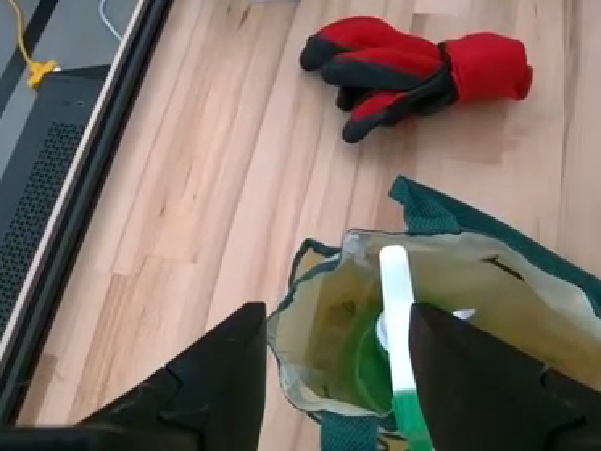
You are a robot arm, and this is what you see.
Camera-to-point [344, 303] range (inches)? 10.2
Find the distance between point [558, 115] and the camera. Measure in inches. 17.2
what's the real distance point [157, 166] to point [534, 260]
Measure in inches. 13.2
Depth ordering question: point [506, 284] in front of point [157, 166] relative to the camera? Yes.
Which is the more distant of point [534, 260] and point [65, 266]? point [65, 266]
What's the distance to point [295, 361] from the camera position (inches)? 9.7
